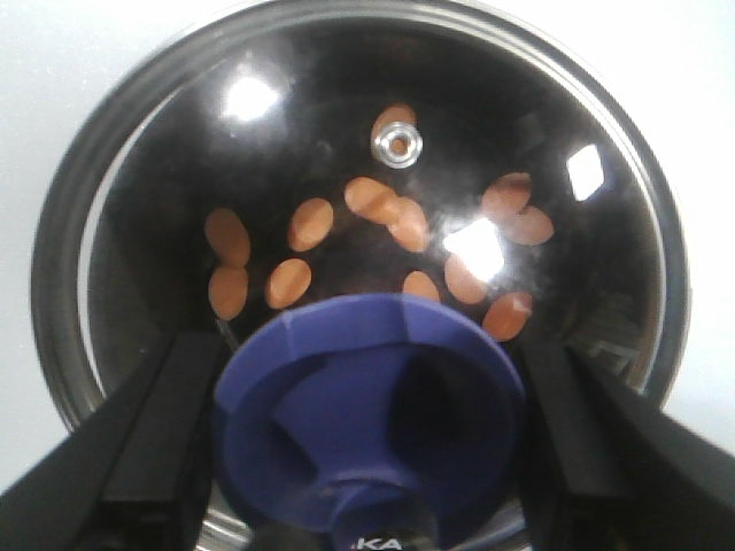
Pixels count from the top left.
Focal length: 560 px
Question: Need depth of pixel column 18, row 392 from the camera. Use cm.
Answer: 26.3

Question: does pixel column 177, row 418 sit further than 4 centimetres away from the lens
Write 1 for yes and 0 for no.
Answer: 1

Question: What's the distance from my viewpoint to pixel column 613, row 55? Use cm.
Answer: 23.8

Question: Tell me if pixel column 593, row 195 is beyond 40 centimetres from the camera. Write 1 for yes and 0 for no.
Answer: 0

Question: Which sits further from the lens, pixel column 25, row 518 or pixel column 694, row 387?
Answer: pixel column 694, row 387

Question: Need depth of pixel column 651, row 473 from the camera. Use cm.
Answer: 7.5

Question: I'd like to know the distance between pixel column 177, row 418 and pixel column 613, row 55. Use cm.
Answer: 22.9

